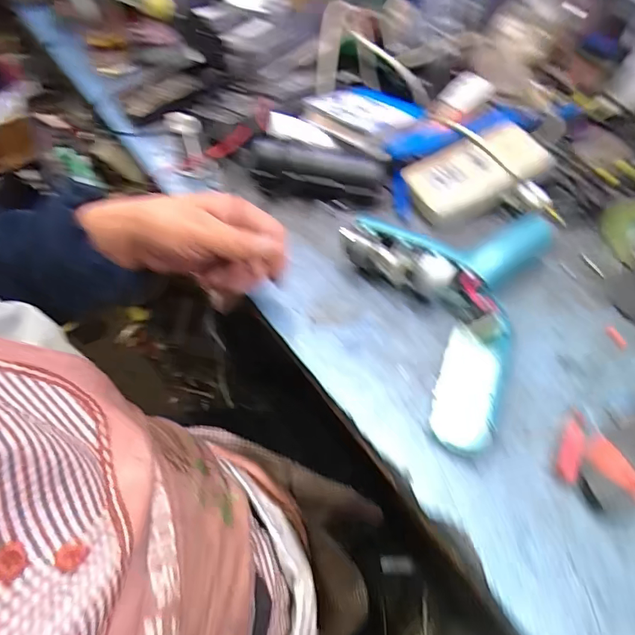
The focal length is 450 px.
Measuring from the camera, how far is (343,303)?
1.452ft

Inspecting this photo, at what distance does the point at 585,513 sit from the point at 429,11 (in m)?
0.692

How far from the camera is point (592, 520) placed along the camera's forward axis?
31.7 centimetres

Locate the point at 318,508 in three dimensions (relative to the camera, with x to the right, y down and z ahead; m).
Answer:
(0.002, 0.265, 0.632)

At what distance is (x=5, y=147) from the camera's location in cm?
87.7

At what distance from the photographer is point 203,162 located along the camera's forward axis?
556 millimetres

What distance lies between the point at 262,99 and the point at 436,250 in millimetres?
313

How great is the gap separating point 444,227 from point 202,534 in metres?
0.390

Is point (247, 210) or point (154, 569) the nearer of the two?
point (154, 569)

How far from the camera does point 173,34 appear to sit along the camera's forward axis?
640 millimetres

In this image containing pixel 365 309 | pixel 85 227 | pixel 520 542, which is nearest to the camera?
pixel 520 542

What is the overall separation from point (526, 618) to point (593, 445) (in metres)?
0.132

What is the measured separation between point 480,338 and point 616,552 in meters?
0.176

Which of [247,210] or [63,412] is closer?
[63,412]

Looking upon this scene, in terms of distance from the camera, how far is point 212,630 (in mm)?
341

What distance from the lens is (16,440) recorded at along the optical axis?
22.4 cm

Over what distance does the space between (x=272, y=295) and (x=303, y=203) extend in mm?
158

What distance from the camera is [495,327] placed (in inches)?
14.80

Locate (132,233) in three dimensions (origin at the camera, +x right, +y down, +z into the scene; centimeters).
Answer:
(-15.4, -7.0, 37.5)

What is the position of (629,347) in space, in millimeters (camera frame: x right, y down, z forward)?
(286, 27, 402)

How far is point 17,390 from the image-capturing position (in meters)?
0.255

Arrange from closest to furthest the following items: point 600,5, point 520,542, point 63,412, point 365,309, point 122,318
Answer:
point 63,412
point 520,542
point 365,309
point 600,5
point 122,318

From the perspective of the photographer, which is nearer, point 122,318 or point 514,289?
point 514,289
